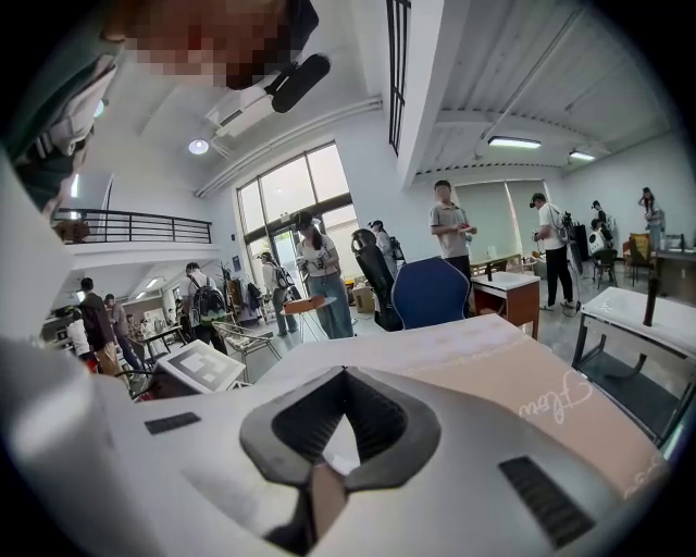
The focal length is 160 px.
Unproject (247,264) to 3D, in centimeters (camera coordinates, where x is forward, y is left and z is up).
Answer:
(435.3, 293.1, 60.7)

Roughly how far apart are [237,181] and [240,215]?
1085 mm

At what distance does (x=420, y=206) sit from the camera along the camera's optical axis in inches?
125.20

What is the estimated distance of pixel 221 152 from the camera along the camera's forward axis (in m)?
3.09

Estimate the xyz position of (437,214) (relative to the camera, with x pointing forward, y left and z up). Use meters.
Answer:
(1.534, -0.955, 0.751)

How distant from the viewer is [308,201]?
3.96 m

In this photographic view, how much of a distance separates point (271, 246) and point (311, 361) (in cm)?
456.0

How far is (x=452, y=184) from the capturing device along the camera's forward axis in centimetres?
292.0

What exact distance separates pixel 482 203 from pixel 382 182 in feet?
7.77

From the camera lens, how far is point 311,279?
154.3 cm

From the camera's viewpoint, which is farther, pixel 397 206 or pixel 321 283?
pixel 397 206

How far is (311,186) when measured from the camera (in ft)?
12.70

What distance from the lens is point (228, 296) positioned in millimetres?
3684

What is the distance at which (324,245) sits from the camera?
150.9 cm

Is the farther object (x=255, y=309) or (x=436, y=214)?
(x=255, y=309)

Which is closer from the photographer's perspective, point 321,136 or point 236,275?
point 321,136

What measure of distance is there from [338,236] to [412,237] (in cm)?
177.0

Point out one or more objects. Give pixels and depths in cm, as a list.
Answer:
- blue chair [429,294]: 88.9 cm
- table [491,360]: 22.4 cm
